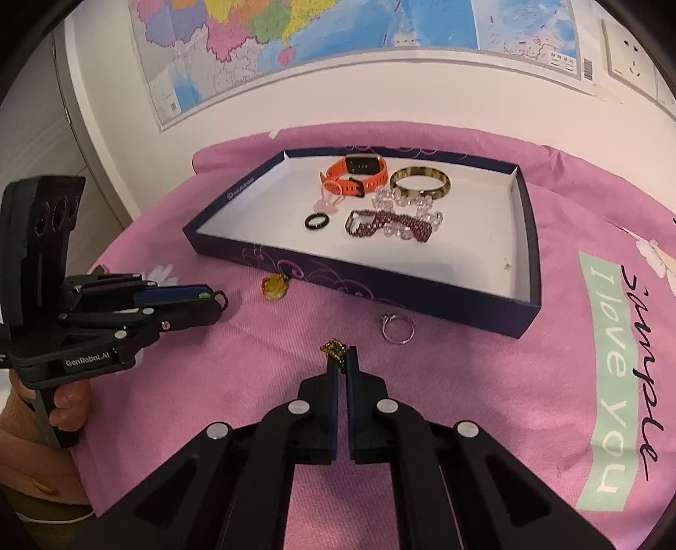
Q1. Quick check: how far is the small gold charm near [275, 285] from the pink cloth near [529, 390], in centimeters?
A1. approximately 17.2 centimeters

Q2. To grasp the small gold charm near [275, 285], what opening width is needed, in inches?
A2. approximately 0.8 inches

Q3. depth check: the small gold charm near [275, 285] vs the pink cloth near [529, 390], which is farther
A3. the small gold charm

